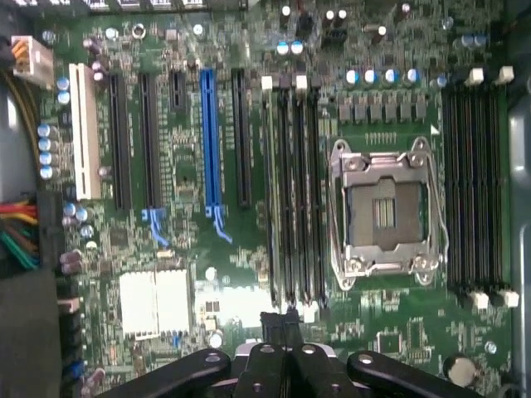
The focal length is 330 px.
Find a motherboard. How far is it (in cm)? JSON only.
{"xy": [270, 157], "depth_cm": 22.0}
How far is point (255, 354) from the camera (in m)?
0.095
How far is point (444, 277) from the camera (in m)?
0.226
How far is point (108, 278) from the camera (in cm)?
22.2
